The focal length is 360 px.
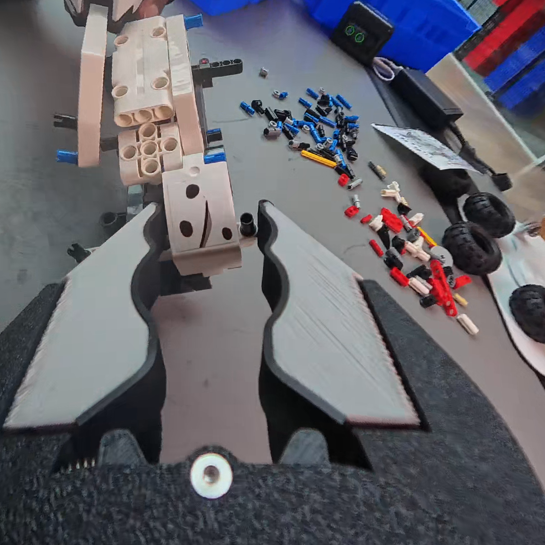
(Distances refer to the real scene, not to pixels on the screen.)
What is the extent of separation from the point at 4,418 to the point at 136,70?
0.424 ft

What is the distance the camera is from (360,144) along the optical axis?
418 mm

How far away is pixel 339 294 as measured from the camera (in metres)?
0.095

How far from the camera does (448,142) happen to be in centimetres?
57.7

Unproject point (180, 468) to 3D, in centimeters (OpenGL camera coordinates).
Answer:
(-1.4, -2.9, -5.5)

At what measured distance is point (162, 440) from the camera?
0.163 m

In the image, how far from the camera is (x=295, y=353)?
0.256 feet

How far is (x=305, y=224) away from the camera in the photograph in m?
0.296

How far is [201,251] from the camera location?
0.124 meters

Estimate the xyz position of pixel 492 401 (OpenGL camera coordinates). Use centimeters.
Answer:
(15.8, -9.2, -31.0)

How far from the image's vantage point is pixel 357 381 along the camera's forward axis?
0.075 meters

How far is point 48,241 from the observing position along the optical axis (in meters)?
0.172

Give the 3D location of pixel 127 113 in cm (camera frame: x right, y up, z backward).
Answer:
(-5.5, 6.0, -12.5)
